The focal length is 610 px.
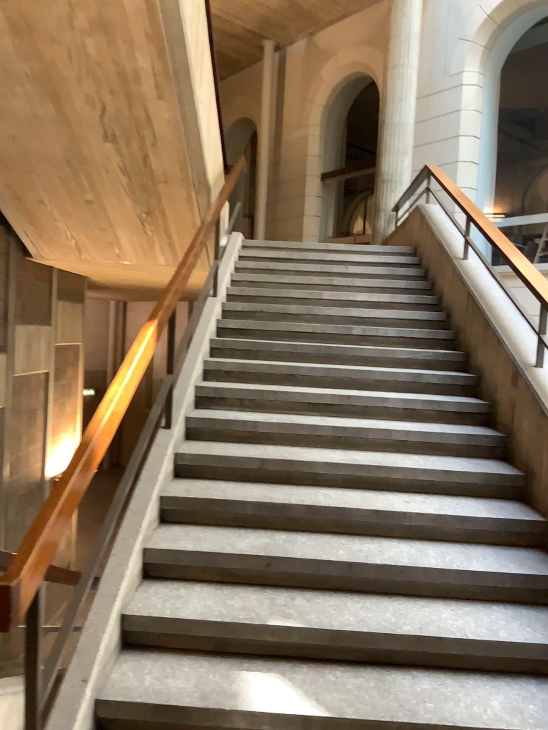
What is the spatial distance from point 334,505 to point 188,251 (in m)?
1.85

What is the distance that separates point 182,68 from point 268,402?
2.45m

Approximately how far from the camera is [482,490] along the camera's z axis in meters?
3.36

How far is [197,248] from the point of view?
3945 millimetres

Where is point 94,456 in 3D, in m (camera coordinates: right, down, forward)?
(-0.60, 0.33, 2.05)

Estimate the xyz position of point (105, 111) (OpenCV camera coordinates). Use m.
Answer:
(-1.32, -1.94, 4.81)

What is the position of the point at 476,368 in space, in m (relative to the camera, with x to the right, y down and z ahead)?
(1.45, 0.08, 4.33)

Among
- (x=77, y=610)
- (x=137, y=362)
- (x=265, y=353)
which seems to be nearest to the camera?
(x=77, y=610)

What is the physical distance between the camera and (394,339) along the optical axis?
15.8 ft

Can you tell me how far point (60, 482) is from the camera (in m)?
1.90

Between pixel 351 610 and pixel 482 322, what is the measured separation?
2.45 meters

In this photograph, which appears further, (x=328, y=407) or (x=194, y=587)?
(x=328, y=407)

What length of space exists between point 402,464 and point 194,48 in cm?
316

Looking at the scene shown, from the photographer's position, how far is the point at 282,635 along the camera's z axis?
7.97 feet

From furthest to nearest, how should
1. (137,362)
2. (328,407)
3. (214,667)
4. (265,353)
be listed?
1. (265,353)
2. (328,407)
3. (137,362)
4. (214,667)

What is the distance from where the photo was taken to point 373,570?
9.02 ft

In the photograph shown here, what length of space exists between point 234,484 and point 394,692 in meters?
1.38

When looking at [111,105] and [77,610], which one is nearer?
[77,610]

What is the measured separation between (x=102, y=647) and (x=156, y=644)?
0.31 m

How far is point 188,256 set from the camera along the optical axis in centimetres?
391

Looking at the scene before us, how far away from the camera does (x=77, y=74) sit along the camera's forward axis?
4520mm

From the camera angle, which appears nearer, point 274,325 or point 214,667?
point 214,667

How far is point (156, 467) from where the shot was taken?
2.88 metres
